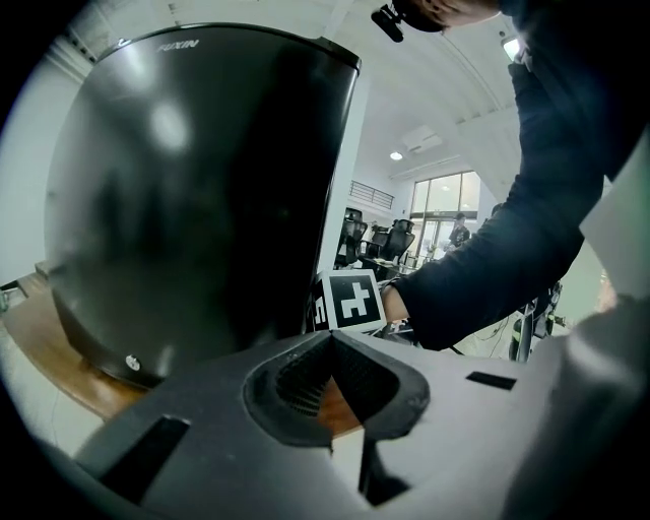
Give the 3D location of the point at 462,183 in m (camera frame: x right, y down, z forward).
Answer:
(4.716, -2.534, 4.077)

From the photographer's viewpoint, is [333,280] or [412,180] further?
[412,180]

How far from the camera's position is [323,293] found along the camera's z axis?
14.0 cm

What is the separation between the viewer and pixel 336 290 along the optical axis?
0.142 m

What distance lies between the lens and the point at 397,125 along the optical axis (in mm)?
3642

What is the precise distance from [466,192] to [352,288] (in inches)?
251.59

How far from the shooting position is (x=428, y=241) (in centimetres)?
529.5

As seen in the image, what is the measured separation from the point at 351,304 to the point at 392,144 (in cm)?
655.0

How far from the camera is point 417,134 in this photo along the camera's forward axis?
3.743 metres

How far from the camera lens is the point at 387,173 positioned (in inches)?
257.67

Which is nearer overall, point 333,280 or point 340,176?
point 333,280

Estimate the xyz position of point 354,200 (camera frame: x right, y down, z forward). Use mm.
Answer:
(1199, -2473, 6664)

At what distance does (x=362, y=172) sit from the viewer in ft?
20.796

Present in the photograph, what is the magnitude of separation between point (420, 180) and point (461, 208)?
7.922 ft

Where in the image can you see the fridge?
[183,202]

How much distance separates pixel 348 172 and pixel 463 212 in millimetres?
5403

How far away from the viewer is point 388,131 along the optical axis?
403.2 cm
